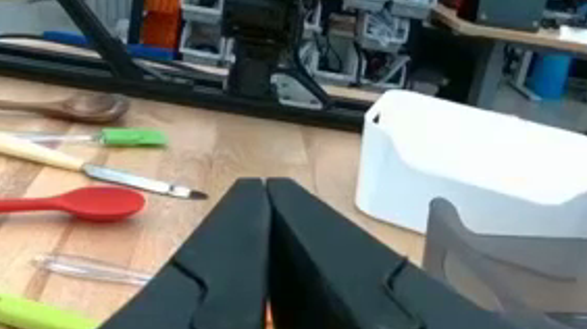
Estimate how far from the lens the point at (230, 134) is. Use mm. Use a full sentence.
Looking through the camera, the point at (230, 134) is about 708 millimetres away.

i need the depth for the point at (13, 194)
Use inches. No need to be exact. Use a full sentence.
The camera sees the point at (13, 194) at a depth of 19 inches.

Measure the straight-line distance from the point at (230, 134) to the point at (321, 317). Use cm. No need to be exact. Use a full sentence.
A straight line from the point at (230, 134) to the point at (321, 317) would be 64 centimetres long.

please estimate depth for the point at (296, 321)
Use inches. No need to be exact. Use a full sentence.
The depth of the point at (296, 321) is 3 inches.

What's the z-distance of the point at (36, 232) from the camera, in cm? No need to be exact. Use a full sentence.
The camera sees the point at (36, 232) at a depth of 45 centimetres.

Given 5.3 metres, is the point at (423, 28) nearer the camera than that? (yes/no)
Yes.

